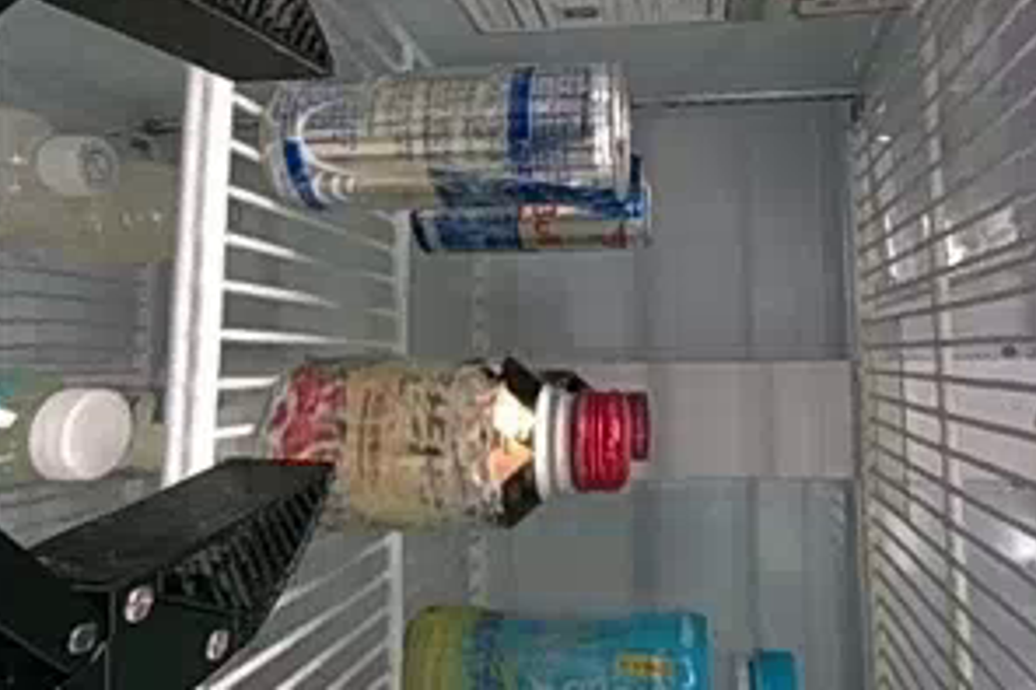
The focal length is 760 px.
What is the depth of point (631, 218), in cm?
40.8
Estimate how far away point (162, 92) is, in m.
0.53
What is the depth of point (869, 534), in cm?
51.5
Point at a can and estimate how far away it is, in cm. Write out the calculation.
Pixel: (509, 134)
Edges: (268, 144), (628, 132)
Span in the image = sqrt((628 - 268)^2 + (144 - 132)^2) = 360 px
Physical span ≈ 13.3 cm
Distance from the camera = focal length * physical span / span in the image = 760 * 13.3 / 360 = 28.1 cm
